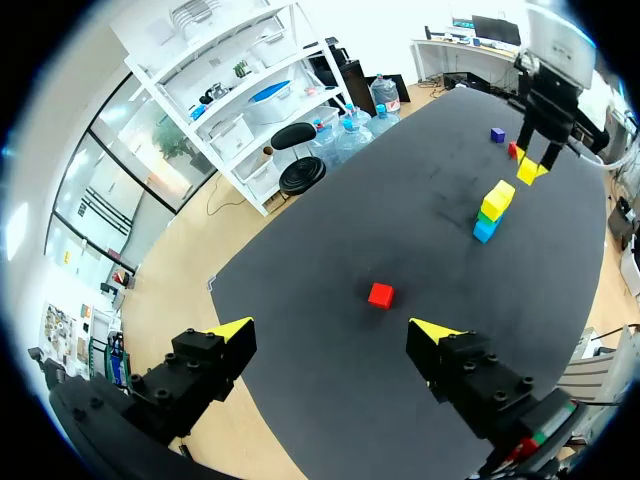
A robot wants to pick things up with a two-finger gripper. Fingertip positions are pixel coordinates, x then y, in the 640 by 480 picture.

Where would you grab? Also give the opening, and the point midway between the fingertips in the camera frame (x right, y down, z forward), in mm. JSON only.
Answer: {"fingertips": [[367, 294], [398, 302]], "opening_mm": 53, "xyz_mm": [83, 86, 318]}

